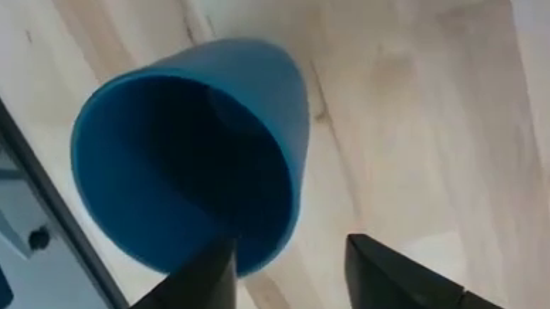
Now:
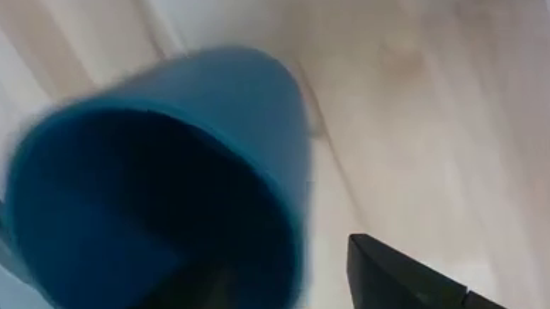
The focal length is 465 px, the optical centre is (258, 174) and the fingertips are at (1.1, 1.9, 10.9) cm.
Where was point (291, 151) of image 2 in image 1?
[298, 129]
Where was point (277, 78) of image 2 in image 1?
[288, 66]
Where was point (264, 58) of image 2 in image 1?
[279, 51]
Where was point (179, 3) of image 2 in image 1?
out of view
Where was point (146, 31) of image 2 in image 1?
[183, 21]
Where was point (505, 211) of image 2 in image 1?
[474, 194]
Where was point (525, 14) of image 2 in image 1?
[496, 30]
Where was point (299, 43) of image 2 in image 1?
[309, 39]
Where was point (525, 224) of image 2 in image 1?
[490, 206]
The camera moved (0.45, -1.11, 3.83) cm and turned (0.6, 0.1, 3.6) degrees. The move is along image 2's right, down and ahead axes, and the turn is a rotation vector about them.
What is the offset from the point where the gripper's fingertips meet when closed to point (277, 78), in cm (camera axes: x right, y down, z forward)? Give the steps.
Match in image 1: (288, 66)
Lens distortion: small
Without the rotation = (288, 66) rotated by (-0.6, -0.1, -3.6) degrees = (280, 69)
Disparity in y = 69 - 78 = -9 px, too small to triangulate
Estimated depth ≈ 17.4 cm
Right of the camera = (x - centre x) * depth / focal length = (277 - 258) * 17.4 / 465 = 0.7 cm
Down from the camera = (y - centre y) * depth / focal length = (78 - 174) * 17.4 / 465 = -3.6 cm
From the fingertips = (right, down, depth) - fingertips = (0.7, -3.6, 17.4) - (1.1, 1.9, 10.9) = (-0.4, -5.5, 6.5) cm
Between the fingers? no
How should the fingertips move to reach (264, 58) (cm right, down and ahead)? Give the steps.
Match in image 1: (279, 51)
Lens distortion: small
Without the rotation = (279, 51) rotated by (-0.6, -0.1, -3.6) degrees = (271, 55)
Disparity in x = 271 - 264 = 7 px, too small to triangulate
Estimated depth ≈ 18.6 cm
Right of the camera = (x - centre x) * depth / focal length = (264 - 258) * 18.6 / 465 = 0.2 cm
Down from the camera = (y - centre y) * depth / focal length = (58 - 174) * 18.6 / 465 = -4.6 cm
From the fingertips = (right, down, depth) - fingertips = (0.2, -4.6, 18.6) - (1.1, 1.9, 10.9) = (-0.9, -6.5, 7.7) cm
Between the fingers? no
